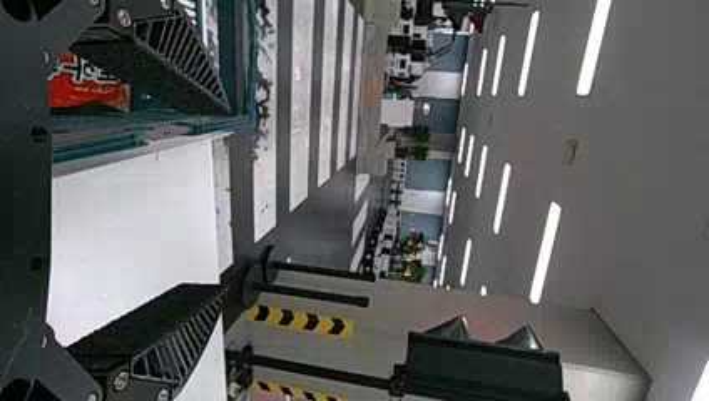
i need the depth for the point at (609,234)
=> approximately 289 centimetres
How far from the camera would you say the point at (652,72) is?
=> approximately 258 centimetres
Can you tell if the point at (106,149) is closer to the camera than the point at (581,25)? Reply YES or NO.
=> YES
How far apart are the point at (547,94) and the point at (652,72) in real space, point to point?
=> approximately 219 centimetres
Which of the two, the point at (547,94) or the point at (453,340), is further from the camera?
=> the point at (547,94)
